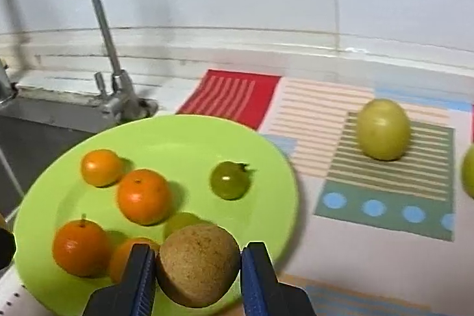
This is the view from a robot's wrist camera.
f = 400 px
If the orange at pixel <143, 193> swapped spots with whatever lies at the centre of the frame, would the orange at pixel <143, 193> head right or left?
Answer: Right
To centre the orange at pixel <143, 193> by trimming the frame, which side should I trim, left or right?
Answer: Right
